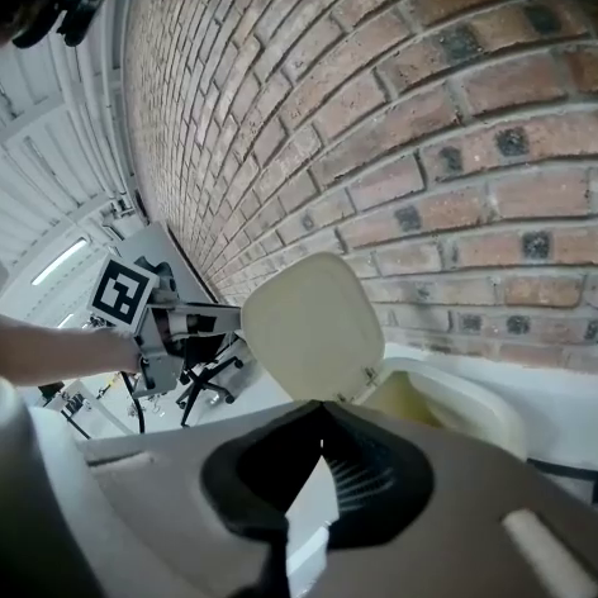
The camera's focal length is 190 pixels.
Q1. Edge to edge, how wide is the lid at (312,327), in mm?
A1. Somewhere near 183 millimetres.

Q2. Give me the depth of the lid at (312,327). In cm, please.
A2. Depth: 26.9 centimetres.

